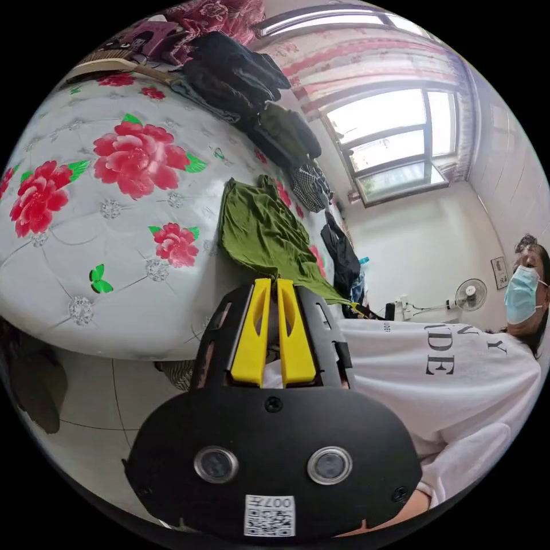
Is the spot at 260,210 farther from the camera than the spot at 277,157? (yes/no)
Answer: No.
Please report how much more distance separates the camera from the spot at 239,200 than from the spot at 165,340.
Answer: 207 mm.
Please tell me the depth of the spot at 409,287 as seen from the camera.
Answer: 1860 mm.
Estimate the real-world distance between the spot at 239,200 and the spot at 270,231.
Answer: 124 mm.
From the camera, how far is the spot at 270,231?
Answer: 461 mm.
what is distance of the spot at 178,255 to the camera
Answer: 242 mm.
